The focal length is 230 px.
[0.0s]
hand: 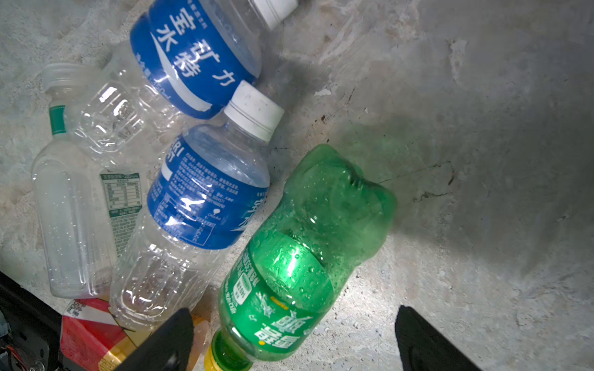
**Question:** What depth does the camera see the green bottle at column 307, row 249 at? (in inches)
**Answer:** 4.4 inches

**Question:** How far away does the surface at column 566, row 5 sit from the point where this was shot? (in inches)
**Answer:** 4.9 inches

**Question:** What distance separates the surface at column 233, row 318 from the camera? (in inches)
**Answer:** 4.8 inches

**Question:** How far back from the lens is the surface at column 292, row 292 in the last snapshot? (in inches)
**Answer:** 4.4 inches

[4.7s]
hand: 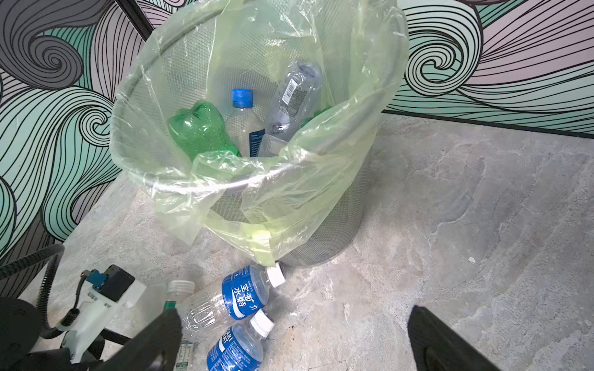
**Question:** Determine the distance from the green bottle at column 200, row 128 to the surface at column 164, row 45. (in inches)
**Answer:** 3.8 inches

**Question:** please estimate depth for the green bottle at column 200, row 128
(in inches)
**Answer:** 10.6 inches

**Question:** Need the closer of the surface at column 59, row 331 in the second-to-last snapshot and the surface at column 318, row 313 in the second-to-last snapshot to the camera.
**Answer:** the surface at column 318, row 313 in the second-to-last snapshot

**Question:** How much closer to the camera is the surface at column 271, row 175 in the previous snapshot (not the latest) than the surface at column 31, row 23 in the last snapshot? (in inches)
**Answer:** 11.4 inches

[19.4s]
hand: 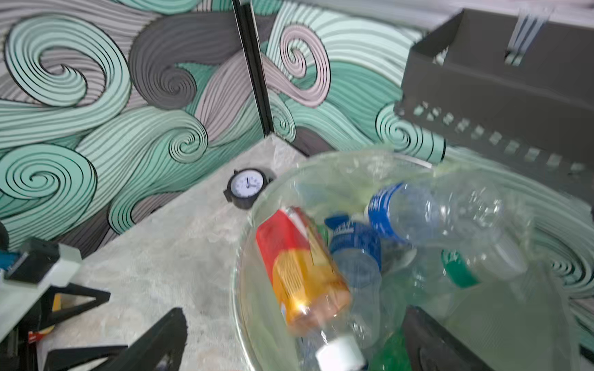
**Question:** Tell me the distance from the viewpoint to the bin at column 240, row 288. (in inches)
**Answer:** 8.4 inches

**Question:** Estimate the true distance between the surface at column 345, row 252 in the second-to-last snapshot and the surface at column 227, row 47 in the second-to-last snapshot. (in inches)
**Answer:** 13.0 inches

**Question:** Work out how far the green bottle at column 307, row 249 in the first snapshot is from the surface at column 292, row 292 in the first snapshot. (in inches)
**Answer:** 0.8 inches

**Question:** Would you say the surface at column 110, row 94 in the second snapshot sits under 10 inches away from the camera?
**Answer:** no

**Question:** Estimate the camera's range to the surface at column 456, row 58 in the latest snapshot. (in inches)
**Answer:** 10.9 inches

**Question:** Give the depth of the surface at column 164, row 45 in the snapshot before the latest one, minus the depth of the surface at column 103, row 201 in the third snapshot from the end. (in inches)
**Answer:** 3.8 inches

